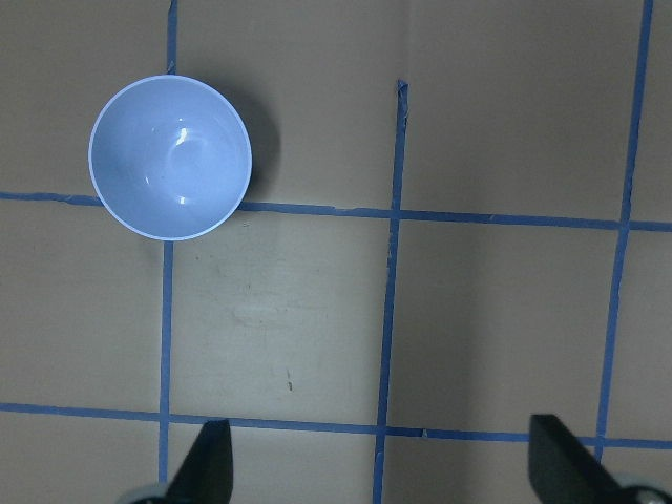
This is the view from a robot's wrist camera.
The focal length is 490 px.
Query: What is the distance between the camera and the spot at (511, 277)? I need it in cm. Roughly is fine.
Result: 52
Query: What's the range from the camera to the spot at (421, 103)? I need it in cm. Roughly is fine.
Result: 51
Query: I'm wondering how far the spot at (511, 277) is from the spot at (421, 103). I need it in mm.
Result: 207
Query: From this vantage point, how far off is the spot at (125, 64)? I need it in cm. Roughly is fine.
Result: 51
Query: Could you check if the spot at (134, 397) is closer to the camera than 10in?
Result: No.
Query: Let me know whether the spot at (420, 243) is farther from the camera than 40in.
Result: No.
